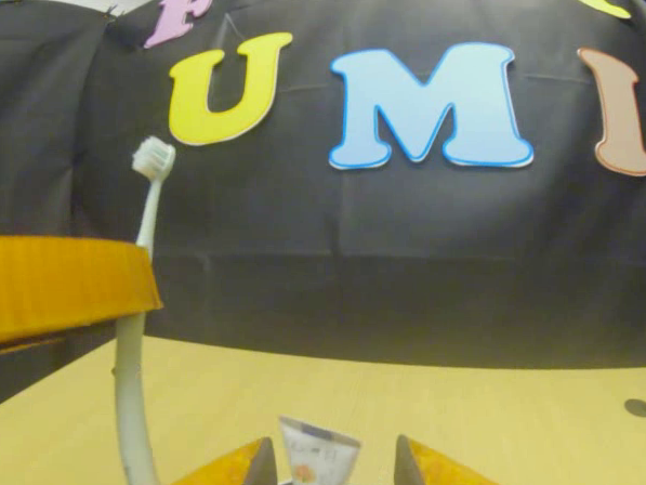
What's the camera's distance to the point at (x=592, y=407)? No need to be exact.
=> It's about 12 inches away.
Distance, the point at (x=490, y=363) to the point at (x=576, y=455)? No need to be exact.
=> The distance is about 12 inches.
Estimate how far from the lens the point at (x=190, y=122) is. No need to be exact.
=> About 30 inches.
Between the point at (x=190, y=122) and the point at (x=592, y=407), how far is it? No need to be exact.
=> approx 39 inches
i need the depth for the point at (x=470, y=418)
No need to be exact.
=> Approximately 13 inches.
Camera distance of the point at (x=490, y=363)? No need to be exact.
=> That's 21 inches.
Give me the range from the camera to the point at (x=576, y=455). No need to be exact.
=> I'd say 9 inches.
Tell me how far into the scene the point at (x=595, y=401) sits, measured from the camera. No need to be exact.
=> Maybe 12 inches.
